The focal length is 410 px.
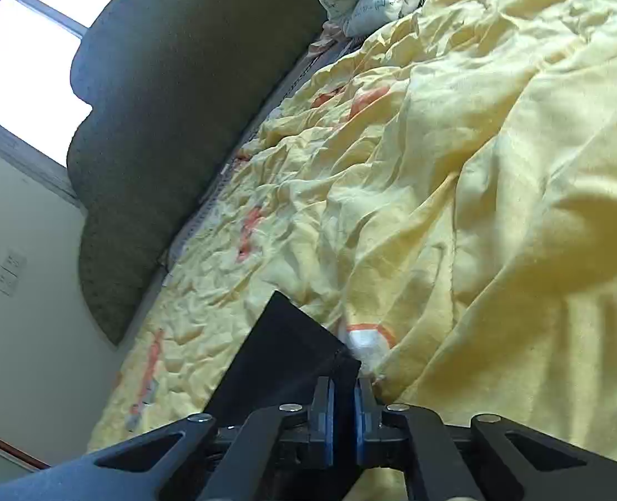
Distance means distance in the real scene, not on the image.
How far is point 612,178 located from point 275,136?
56.6 centimetres

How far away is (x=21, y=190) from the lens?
51.12 inches

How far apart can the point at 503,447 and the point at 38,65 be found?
1.823 meters

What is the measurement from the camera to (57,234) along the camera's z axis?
1362 mm

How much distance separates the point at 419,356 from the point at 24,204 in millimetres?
1632

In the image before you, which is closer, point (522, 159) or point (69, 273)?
point (522, 159)

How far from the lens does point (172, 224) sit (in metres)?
1.470

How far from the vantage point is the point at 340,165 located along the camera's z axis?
29.9 centimetres

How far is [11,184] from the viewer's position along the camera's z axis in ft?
4.191

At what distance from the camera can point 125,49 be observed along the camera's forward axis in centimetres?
131.1

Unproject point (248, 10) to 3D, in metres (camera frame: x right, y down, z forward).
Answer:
(-0.250, -0.951, 1.436)

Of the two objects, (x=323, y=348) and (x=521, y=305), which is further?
(x=323, y=348)

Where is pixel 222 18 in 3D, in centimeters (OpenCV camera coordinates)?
(-34.3, -90.1, 141.1)

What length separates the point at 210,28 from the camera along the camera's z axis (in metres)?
1.403

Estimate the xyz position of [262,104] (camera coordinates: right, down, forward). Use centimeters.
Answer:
(-18.1, -56.0, 151.9)

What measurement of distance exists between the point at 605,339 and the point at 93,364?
1712 millimetres

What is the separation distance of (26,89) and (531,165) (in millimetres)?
1765

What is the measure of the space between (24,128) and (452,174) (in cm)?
168.1

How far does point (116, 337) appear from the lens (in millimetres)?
1446

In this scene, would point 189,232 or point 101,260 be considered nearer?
point 189,232

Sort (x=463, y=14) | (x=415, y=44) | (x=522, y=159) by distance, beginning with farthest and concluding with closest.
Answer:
(x=415, y=44), (x=463, y=14), (x=522, y=159)

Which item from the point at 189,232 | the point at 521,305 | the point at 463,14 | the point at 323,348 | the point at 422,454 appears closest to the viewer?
the point at 422,454

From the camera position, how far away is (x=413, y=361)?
0.470 feet
